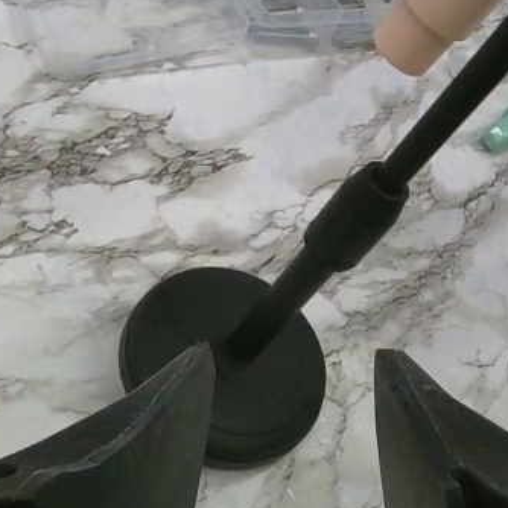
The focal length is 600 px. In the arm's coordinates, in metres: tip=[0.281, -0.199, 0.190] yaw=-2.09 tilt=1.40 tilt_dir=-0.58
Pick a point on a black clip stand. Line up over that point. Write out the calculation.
Black clip stand: at (269, 385)
Where the gripper would land: (180, 492)
Error right in the image ≈ 0.036 m
Error up in the image ≈ 0.053 m
Image right, in the arm's axes = (cos(yaw), sin(yaw)) = (cos(-2.09), sin(-2.09)) = (-0.496, -0.868)
Image up, in the arm's axes = (-sin(yaw), cos(yaw)) = (0.868, -0.496)
Move = error right · image right + error up · image up = 0.036 · (-0.496, -0.868) + 0.053 · (0.868, -0.496) = (0.028, -0.058) m
Target = tip + move = (0.281, -0.199) + (0.028, -0.058) = (0.309, -0.257) m
Distance to move = √(0.028² + (-0.058)²) = 0.064 m
Already lined up (within 0.02 m)? 0.064 ≥ 0.02, so no
